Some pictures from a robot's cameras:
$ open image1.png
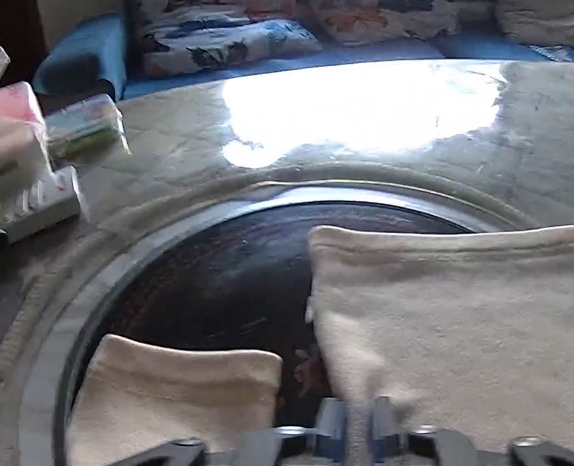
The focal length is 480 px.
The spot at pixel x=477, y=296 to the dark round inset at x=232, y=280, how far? 117 millimeters
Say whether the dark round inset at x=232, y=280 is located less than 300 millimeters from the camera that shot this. Yes
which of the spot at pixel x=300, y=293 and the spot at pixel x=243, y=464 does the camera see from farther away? The spot at pixel x=300, y=293
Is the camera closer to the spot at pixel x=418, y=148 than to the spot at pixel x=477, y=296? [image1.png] No
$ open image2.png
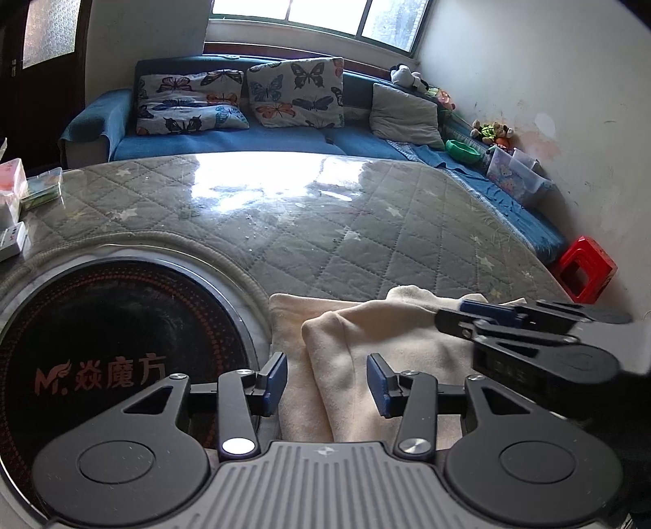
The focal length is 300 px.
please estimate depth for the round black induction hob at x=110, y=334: 185 millimeters
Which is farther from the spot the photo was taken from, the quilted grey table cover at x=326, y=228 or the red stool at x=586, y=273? The red stool
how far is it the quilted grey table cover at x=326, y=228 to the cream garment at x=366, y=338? 161 millimeters
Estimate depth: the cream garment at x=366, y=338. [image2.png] 214 millimeters
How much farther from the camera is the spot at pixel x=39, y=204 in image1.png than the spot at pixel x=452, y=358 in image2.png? 54 millimeters
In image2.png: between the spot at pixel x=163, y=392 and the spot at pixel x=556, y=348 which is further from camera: The spot at pixel x=556, y=348
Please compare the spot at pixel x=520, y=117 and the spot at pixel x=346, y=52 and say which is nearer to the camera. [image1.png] The spot at pixel x=520, y=117
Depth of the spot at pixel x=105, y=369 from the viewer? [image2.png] 166 millimeters
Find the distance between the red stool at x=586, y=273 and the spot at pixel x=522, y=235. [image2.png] 505 millimeters
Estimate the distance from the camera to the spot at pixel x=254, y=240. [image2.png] 293 millimeters
